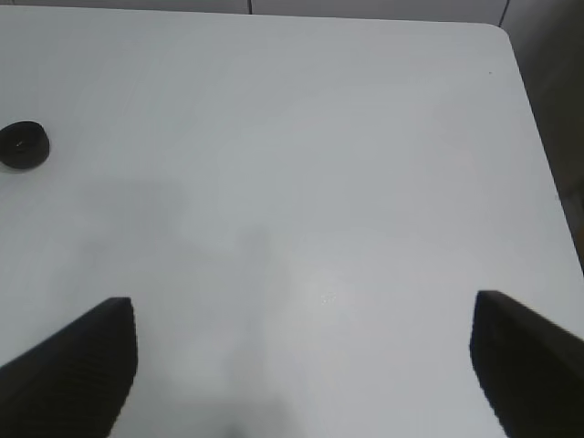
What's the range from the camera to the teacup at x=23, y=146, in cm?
50.1 cm
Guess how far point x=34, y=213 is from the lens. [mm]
469 mm
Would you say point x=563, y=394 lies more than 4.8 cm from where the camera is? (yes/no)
yes
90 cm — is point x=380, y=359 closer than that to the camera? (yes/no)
yes
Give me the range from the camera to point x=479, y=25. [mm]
744 mm
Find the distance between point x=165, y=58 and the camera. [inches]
25.2 in
